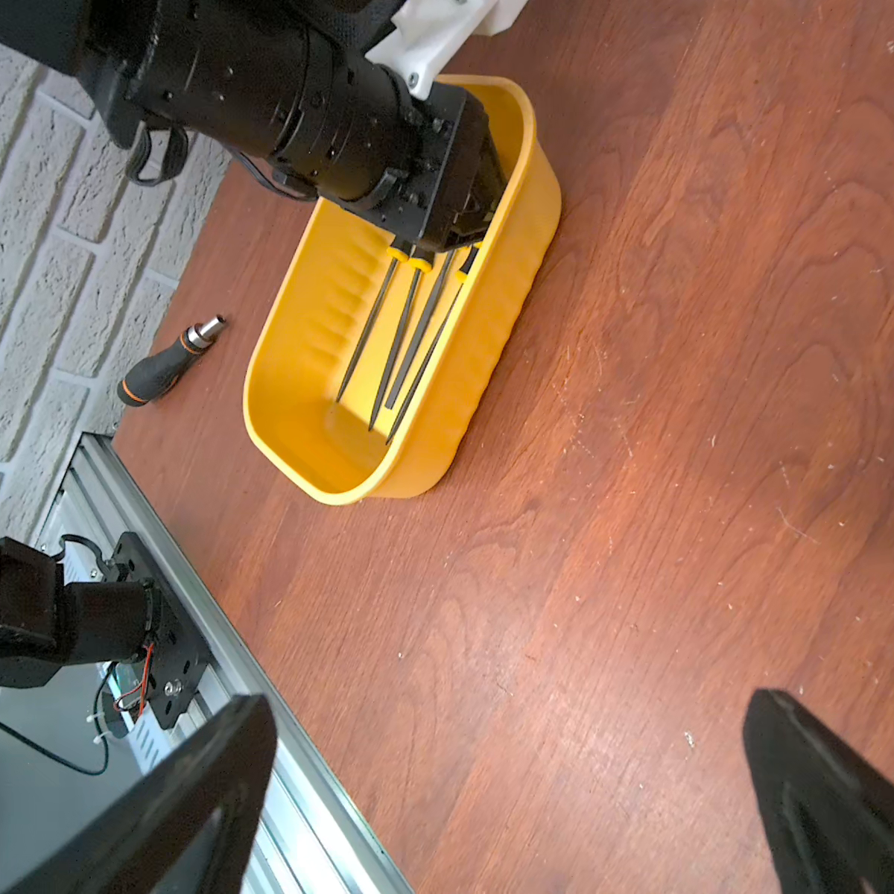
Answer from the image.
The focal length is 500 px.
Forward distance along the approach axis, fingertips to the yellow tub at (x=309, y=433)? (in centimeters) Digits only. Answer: 26.3
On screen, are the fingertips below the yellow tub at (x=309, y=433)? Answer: yes
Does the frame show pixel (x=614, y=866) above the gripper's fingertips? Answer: no
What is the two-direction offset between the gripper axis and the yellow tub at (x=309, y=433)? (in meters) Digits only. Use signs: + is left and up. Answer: 0.149, -0.070
